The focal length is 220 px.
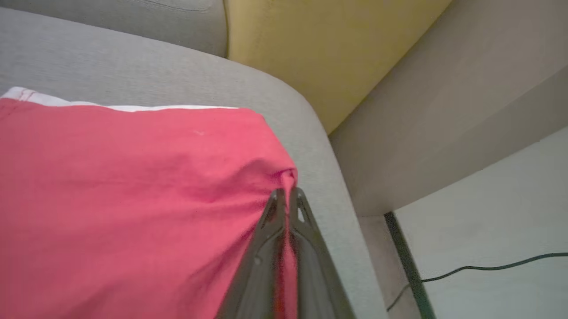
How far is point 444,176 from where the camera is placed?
48.3 centimetres

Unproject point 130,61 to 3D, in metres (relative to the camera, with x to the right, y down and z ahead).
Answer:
(-0.152, -0.114, 0.211)

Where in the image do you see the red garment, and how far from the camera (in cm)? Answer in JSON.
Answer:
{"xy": [133, 200], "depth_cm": 12.3}

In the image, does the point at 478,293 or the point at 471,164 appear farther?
the point at 478,293

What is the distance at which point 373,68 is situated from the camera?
16.67 inches

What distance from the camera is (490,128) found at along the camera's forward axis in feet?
1.125

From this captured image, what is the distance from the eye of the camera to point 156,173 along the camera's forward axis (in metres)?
0.135

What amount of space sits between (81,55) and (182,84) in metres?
0.087

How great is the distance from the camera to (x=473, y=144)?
1.242 feet

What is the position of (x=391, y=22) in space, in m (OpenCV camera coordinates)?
(0.174, -0.251, 0.347)

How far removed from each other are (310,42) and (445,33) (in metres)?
0.240

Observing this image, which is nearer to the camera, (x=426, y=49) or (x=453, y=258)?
(x=426, y=49)

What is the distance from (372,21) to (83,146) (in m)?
0.406

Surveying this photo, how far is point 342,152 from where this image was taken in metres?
0.582

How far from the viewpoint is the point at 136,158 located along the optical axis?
5.37 inches

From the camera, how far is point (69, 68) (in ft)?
0.573

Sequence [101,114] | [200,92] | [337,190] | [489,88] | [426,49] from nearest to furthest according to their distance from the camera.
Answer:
[101,114]
[200,92]
[337,190]
[489,88]
[426,49]

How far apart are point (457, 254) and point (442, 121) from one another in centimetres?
37.1
